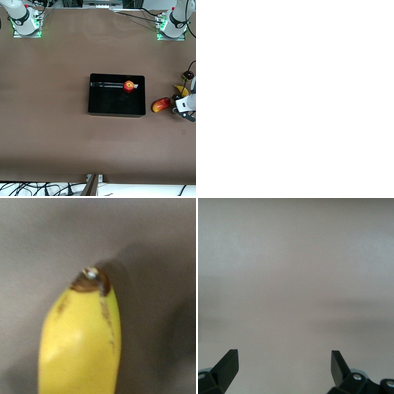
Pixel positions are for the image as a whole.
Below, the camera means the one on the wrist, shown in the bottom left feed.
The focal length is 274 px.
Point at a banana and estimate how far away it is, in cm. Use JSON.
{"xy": [78, 378], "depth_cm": 10.9}
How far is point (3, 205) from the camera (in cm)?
11.1
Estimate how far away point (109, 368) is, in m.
0.11
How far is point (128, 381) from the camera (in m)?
0.15
